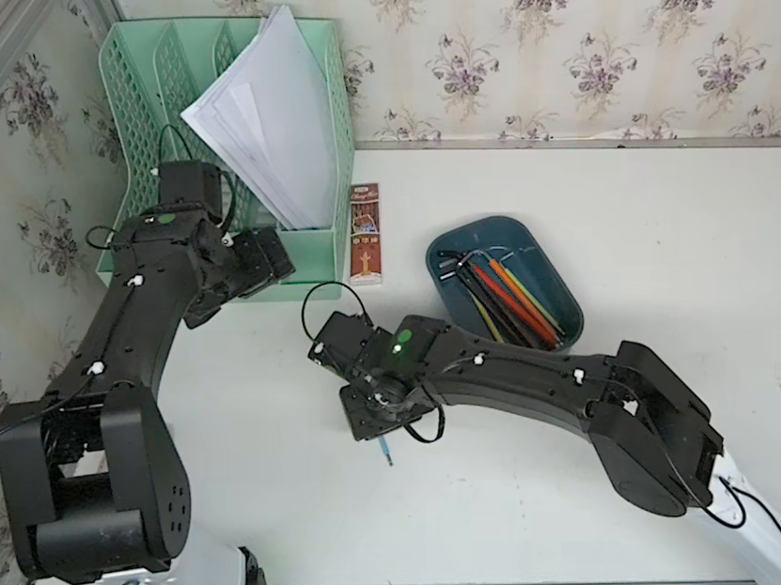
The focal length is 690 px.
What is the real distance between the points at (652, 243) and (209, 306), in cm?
66.7
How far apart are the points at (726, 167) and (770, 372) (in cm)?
42.4
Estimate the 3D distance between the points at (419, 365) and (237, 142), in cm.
45.6
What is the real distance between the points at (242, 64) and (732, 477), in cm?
76.6
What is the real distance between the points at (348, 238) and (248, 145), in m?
0.231
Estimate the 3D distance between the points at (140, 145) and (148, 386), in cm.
70.4
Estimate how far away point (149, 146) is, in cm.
113.0
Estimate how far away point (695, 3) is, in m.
1.080
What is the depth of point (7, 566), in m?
0.827
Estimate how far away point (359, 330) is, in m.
0.723
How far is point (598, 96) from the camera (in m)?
1.215
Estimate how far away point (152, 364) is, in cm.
51.7
